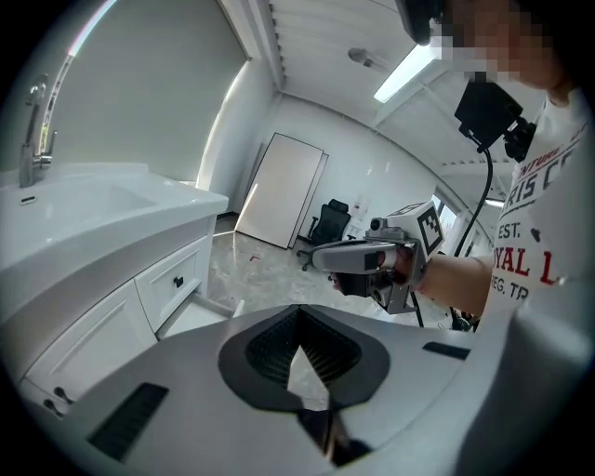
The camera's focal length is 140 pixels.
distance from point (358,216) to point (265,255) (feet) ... 6.5
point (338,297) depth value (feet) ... 5.3
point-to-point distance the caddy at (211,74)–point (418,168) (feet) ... Not in frame.
